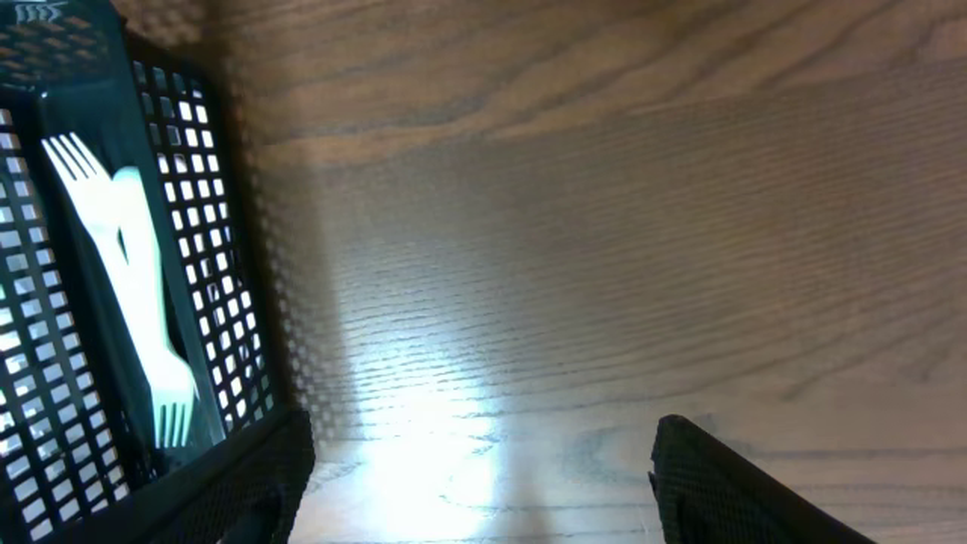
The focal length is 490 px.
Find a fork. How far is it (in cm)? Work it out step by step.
Position in the image: (109, 201)
Edge pixels: (84, 143), (189, 423)
Size in the image = sqrt((189 - 84)^2 + (423 - 143)^2) = 299 px
True size: about 16.9 cm
Distance = focal length * true size / size in the image = 490 * 16.9 / 299 = 27.7 cm
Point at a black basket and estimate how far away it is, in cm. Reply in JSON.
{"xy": [95, 85], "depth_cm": 26.3}
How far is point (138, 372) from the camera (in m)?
0.291
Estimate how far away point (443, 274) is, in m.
0.284
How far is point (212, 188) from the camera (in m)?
0.250
